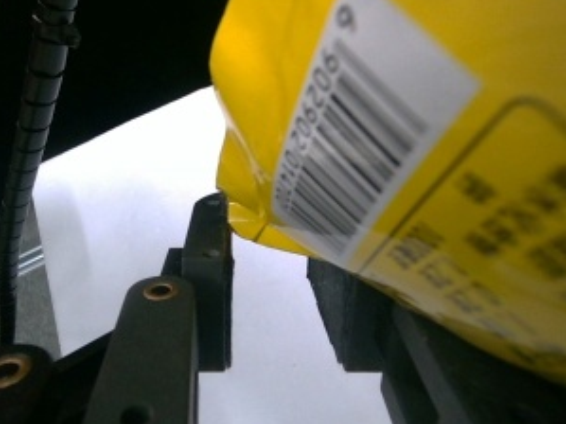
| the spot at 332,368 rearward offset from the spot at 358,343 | 13 centimetres |
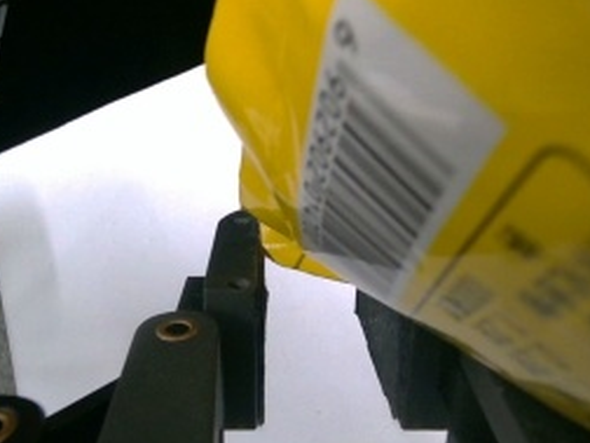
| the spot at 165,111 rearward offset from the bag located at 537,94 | 31 centimetres |
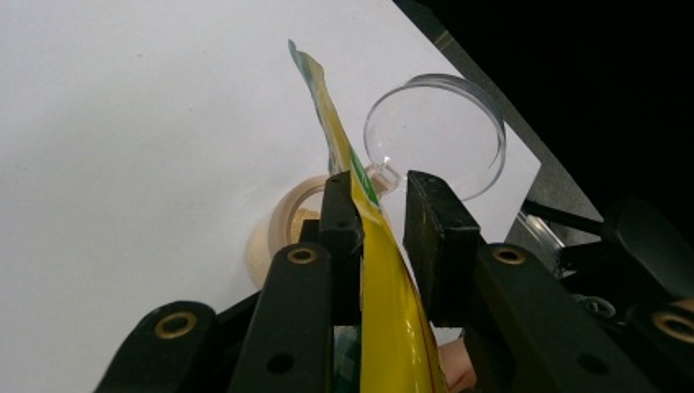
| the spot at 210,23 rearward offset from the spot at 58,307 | 10 centimetres |
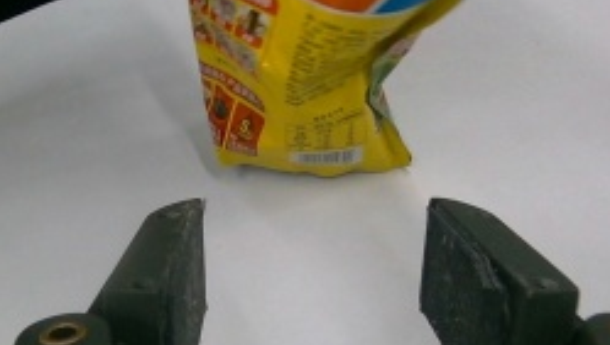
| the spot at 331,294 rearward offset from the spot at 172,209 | 13 centimetres |
